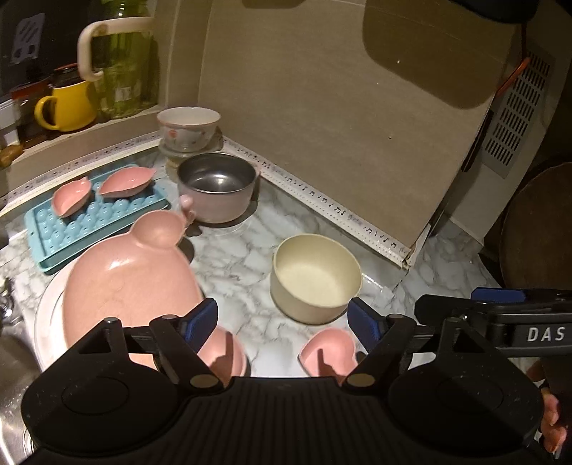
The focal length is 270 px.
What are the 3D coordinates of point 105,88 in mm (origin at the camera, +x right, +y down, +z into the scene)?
(-298, -252, 323)

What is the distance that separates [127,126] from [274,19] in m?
0.31

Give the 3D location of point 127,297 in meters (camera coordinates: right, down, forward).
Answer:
(-0.175, 0.067, 0.261)

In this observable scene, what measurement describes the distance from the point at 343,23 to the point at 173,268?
370 millimetres

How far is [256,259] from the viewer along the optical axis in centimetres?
38.1

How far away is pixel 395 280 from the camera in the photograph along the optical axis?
1.221 feet

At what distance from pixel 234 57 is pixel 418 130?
328 mm

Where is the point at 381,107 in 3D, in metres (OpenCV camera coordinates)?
(0.122, -0.162, 0.290)

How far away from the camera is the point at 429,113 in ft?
0.83

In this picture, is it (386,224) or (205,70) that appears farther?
(205,70)

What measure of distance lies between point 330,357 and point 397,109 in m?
0.31

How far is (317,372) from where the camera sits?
27.2 centimetres

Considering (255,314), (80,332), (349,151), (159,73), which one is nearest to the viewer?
(80,332)

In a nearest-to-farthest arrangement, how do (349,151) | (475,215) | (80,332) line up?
(80,332)
(349,151)
(475,215)

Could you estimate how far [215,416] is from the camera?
0.05 metres

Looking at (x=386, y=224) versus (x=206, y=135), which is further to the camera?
(x=206, y=135)

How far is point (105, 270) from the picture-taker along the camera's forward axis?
0.27m

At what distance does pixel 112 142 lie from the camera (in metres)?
0.39

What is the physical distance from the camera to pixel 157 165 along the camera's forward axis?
49.2 centimetres

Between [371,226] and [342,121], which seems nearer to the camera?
[342,121]

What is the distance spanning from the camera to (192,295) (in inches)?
9.97

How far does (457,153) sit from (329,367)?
0.954ft

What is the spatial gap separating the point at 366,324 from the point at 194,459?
0.312 feet
